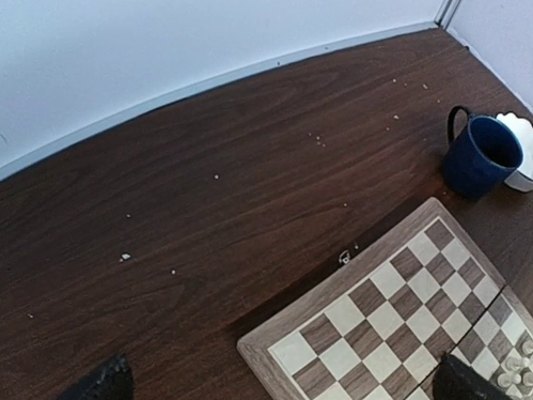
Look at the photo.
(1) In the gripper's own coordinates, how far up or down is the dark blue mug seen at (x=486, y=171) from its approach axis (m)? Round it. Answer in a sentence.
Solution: The gripper's vertical error to the dark blue mug seen at (x=486, y=171), expressed in its own frame, is 0.05 meters down.
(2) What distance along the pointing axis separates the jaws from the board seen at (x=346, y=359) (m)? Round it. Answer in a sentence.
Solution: The approach-axis offset between the TCP and the board seen at (x=346, y=359) is 0.15 meters.
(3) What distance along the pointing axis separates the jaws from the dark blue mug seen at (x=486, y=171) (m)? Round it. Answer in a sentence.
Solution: The approach-axis offset between the TCP and the dark blue mug seen at (x=486, y=171) is 0.31 meters.
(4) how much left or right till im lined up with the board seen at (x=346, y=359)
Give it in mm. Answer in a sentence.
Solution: I need to move sideways to line up with the board seen at (x=346, y=359), and the move is 57 millimeters to the right.
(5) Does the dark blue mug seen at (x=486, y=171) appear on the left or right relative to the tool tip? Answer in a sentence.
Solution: With respect to the fingers, the dark blue mug seen at (x=486, y=171) is located on the right.
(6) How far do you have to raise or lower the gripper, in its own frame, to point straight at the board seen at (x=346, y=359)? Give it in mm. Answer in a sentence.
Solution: The up/down move of the end effector in its own frame that lines it up with the board seen at (x=346, y=359) is 180 millimeters down.
